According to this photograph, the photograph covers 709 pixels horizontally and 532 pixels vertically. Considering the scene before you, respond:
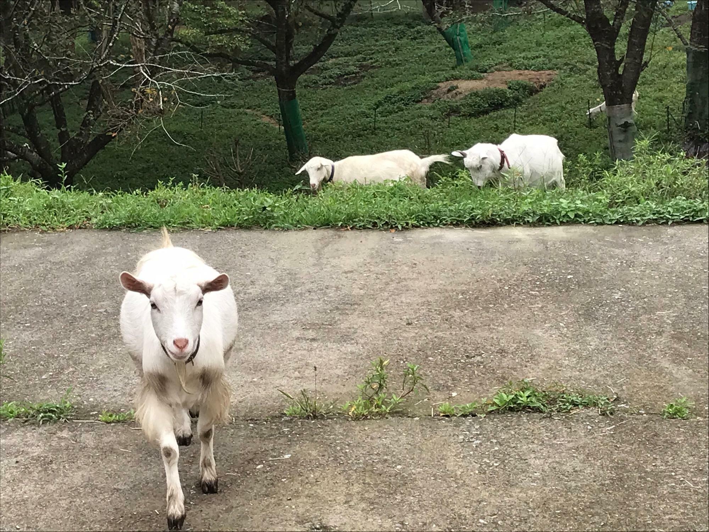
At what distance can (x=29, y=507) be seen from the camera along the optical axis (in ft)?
12.1

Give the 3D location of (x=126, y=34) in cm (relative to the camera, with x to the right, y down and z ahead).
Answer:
(-698, -708, 2381)

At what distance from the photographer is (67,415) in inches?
175

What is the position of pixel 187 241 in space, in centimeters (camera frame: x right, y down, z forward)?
(-151, -22, 702)

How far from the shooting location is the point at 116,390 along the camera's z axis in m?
4.69

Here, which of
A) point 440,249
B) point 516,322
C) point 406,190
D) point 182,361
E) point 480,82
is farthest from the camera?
point 480,82

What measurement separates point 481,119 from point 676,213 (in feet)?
37.4

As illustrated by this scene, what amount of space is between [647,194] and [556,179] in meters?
2.25

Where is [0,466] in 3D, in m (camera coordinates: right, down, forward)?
(-1.84, 1.04, 4.03)

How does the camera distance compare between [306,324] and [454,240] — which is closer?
[306,324]

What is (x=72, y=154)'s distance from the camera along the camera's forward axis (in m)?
13.3

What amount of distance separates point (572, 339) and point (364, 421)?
1.65 metres

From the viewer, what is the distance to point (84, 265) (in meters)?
6.52

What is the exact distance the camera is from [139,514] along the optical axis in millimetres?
3592

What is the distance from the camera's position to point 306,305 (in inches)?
224

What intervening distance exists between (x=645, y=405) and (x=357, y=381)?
1.65 m

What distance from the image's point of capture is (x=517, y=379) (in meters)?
4.66

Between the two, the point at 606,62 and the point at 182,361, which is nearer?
the point at 182,361

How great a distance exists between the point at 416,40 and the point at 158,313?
25.9 meters

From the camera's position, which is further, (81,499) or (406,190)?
(406,190)

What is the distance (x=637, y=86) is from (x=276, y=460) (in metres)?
16.6

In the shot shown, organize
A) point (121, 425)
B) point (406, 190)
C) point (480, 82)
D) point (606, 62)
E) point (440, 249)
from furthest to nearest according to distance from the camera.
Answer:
point (480, 82)
point (606, 62)
point (406, 190)
point (440, 249)
point (121, 425)

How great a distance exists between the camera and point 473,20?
13.5 metres
